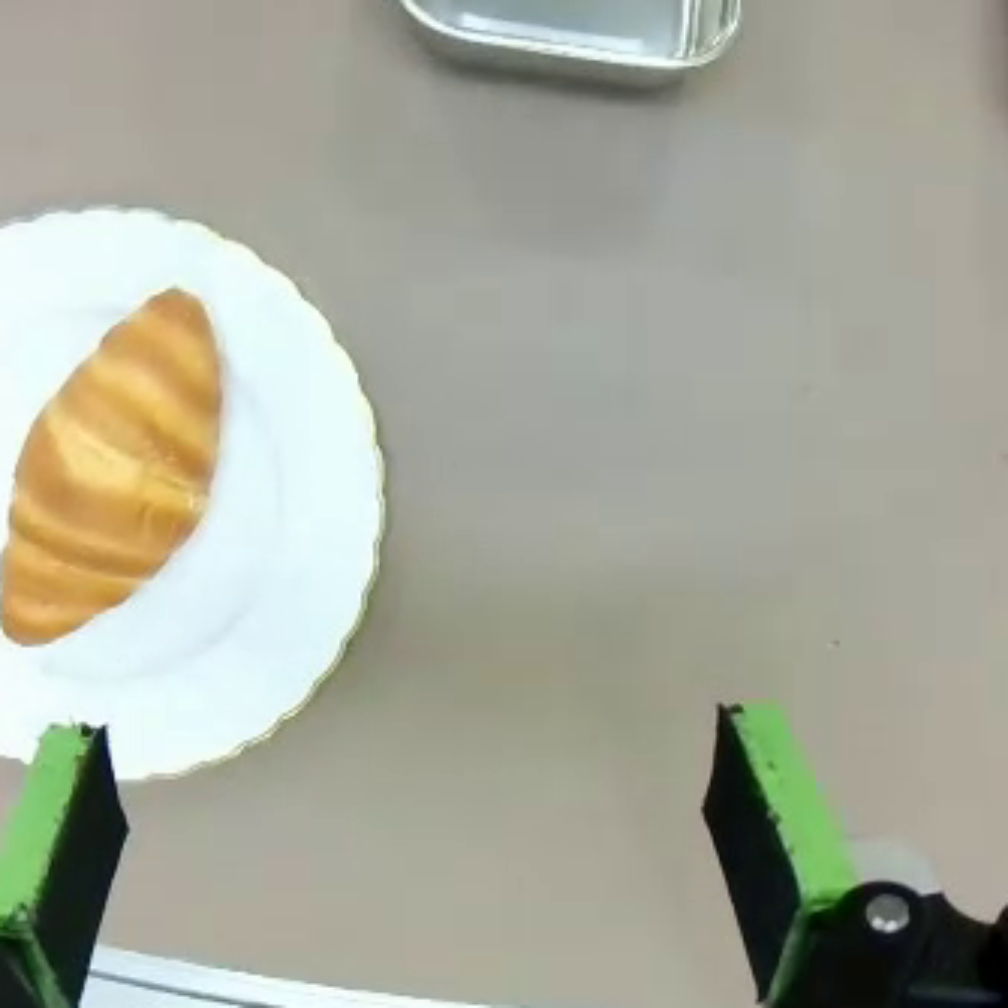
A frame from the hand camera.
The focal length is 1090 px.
How much is the width of the golden-brown ridged bread at pixel (121, 452)? Around 0.068m, I'd say.
Can you estimate how long the golden-brown ridged bread at pixel (121, 452) is? close to 0.115m
What is the true 3D distance from the round white scalloped plate at pixel (233, 633) to the golden-brown ridged bread at pixel (121, 452)? 0.085m
Distance of the round white scalloped plate at pixel (233, 633) from the lens? About 0.407m.
